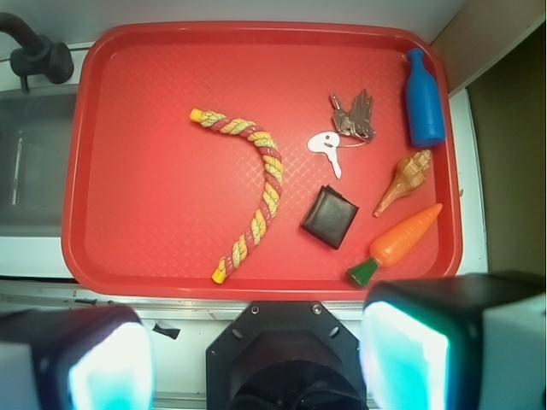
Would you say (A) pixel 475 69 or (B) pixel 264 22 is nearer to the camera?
(A) pixel 475 69

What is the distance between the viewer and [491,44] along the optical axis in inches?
8.92

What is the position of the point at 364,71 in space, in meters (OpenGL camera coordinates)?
(0.121, 0.159, -0.318)

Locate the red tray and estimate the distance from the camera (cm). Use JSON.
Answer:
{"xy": [144, 171], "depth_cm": 29.9}

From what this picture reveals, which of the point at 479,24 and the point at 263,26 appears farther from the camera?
the point at 263,26

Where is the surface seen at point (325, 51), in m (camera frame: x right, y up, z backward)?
(0.076, 0.182, -0.318)

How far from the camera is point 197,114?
0.296 metres

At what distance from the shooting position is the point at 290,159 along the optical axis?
0.997 ft

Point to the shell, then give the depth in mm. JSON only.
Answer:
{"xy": [405, 179], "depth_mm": 284}

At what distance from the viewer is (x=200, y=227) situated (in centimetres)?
29.3

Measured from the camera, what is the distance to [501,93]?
0.271m

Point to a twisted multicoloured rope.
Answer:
(273,181)

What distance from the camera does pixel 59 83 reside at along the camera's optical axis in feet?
1.011

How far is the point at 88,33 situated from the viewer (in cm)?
31.0

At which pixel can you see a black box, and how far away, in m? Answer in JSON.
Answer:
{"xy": [329, 218], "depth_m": 0.274}

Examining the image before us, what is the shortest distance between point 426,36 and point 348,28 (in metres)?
0.096

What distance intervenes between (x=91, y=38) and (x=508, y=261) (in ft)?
1.750

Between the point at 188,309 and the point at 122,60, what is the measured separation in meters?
0.289

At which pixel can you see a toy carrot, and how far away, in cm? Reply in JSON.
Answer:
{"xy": [402, 240], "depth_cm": 27.9}

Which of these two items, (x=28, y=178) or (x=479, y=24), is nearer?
(x=479, y=24)

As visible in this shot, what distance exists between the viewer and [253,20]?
1.010 ft

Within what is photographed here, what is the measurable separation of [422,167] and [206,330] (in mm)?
278

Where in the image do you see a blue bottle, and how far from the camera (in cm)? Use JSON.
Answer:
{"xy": [424, 97], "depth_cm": 29.2}
